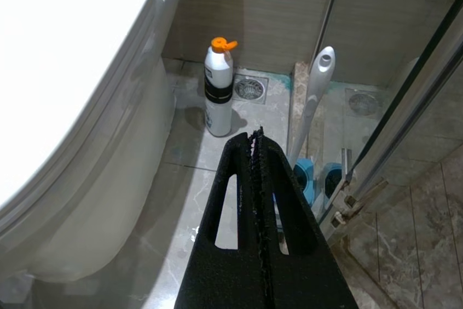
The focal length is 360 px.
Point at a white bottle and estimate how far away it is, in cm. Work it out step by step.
Position in the image: (218, 59)
Edges: (205, 85), (233, 87)
Size in pixels = √((233 - 205)² + (87 - 85)²) = 28 px
Physical size ≈ 5.4 cm
Distance = focal length × physical size / size in pixels = 360 × 5.4 / 28 = 69.4 cm
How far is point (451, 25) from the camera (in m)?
0.227
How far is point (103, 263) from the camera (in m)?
0.615
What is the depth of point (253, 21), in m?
0.836
